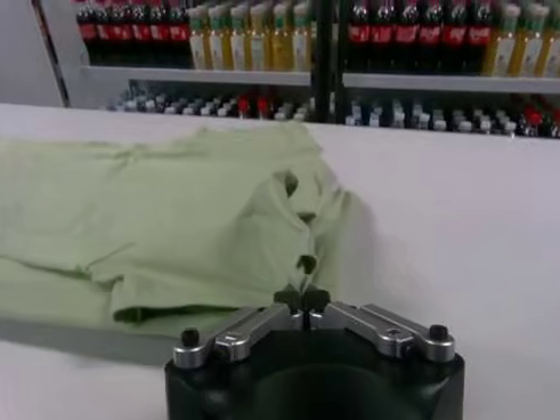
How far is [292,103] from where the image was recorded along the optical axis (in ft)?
4.88

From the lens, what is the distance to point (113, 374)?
0.24m

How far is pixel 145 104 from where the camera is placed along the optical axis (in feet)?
4.94

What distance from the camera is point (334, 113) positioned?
126.5cm

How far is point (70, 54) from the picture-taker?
2.17 metres

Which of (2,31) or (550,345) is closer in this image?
(550,345)

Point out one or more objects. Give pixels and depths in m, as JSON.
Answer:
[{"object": "shirt", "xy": [95, 204], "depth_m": 0.401}]

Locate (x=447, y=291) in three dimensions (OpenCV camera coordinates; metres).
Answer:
(0.133, 0.065, 0.293)

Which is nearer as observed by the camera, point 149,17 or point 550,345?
point 550,345

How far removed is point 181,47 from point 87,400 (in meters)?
1.34

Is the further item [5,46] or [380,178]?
[5,46]

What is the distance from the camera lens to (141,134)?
0.60 metres

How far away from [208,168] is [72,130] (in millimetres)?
322

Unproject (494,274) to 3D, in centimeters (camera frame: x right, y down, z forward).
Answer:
(18.0, 5.4, 30.8)

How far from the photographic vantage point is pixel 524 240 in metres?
0.35

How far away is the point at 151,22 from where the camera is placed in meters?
1.33

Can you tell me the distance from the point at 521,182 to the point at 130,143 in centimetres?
52.9

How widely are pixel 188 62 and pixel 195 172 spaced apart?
109.3 cm
